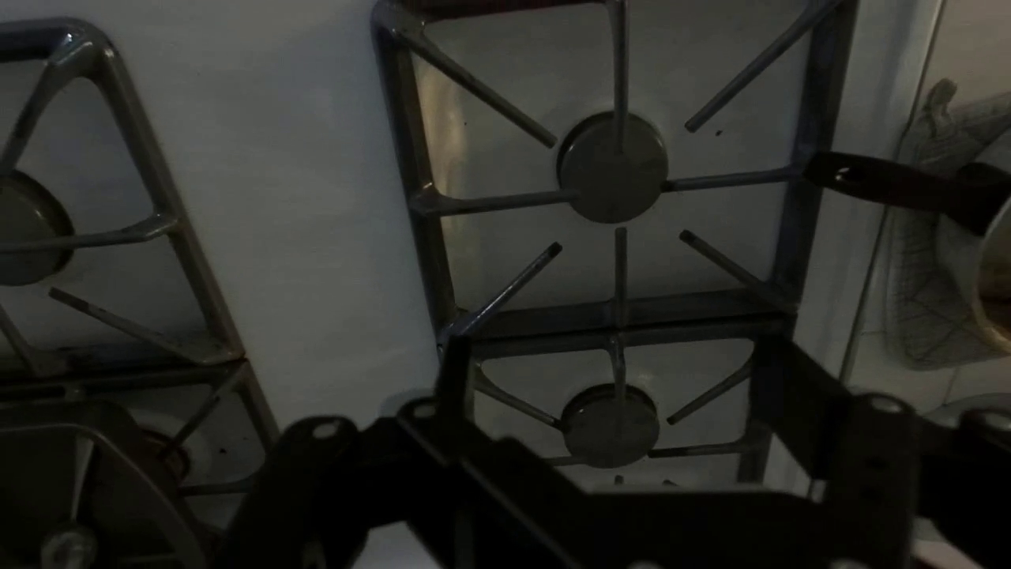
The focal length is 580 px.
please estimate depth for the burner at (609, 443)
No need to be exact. Looks like 482 mm.
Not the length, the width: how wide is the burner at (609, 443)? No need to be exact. 76 mm
